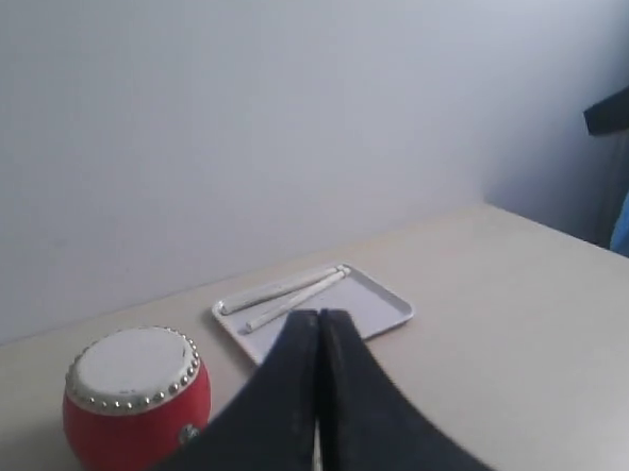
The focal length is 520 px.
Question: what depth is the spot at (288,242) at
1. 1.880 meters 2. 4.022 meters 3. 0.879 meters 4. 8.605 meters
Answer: 3

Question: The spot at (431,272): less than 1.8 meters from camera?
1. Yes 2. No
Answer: 1

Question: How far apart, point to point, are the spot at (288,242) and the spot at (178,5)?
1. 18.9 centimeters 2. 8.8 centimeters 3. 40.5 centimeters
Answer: 3

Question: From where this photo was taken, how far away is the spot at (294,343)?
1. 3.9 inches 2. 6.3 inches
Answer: 1

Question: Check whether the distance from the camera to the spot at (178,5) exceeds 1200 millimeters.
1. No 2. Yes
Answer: 1

